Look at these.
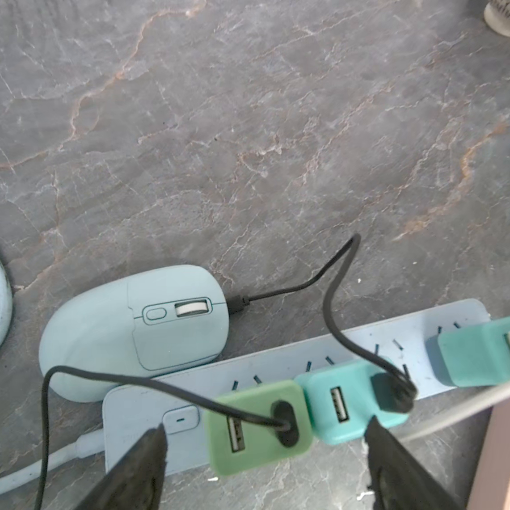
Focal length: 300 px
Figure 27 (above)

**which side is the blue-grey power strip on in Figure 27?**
Left.

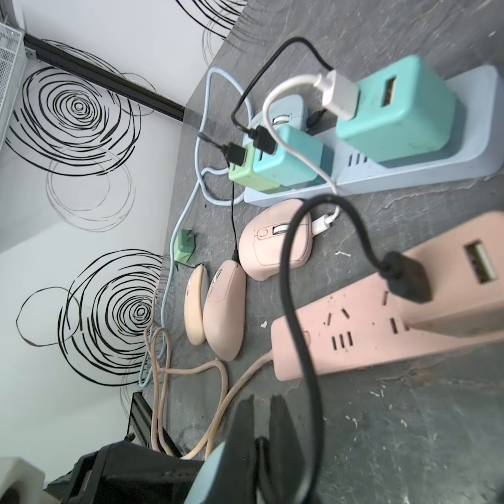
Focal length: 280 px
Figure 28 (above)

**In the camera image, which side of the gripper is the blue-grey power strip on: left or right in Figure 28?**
Right.

